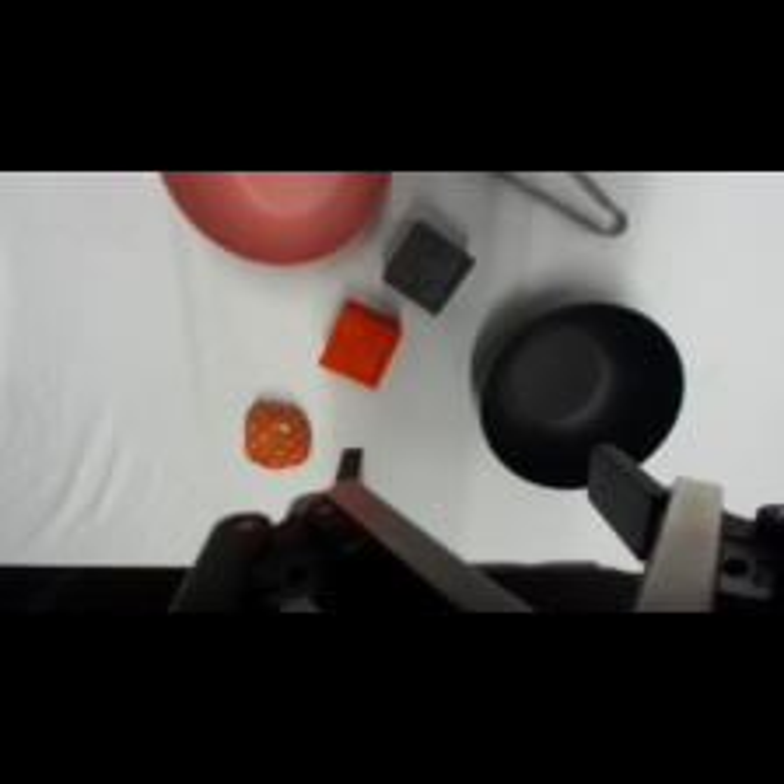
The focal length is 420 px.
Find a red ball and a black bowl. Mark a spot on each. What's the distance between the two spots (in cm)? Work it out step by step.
Red ball: at (274, 435), depth ≈ 40.3 cm
Black bowl: at (579, 390), depth ≈ 42.6 cm
Offset across the image ≈ 30.3 cm
Depth offset = 42.6 - 40.3 = 2.3 cm
Straight-line distance = √(offset across the image² + depth offset²) = √(30.3² + 2.3²) = 30.4 cm
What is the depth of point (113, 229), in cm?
37.7
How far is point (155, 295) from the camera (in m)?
0.398
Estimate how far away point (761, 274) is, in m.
0.390
